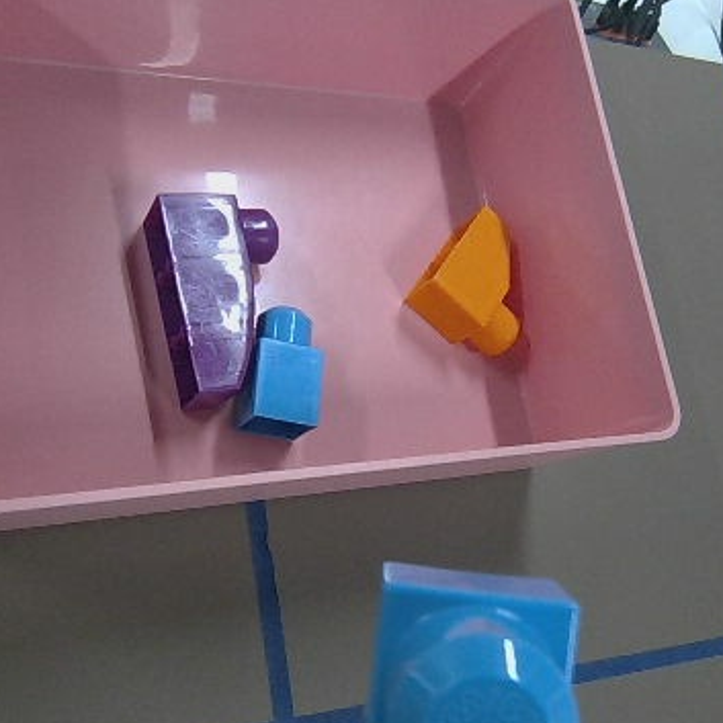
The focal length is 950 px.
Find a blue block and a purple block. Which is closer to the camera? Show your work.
Blue block: pixel (472, 715), depth ≈ 14.0 cm
Purple block: pixel (207, 240), depth ≈ 43.4 cm
Compare the depths: 14.0 < 43.4
Closer to the camera: blue block
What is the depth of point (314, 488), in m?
0.42
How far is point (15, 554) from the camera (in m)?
0.39
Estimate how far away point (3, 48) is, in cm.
44.0
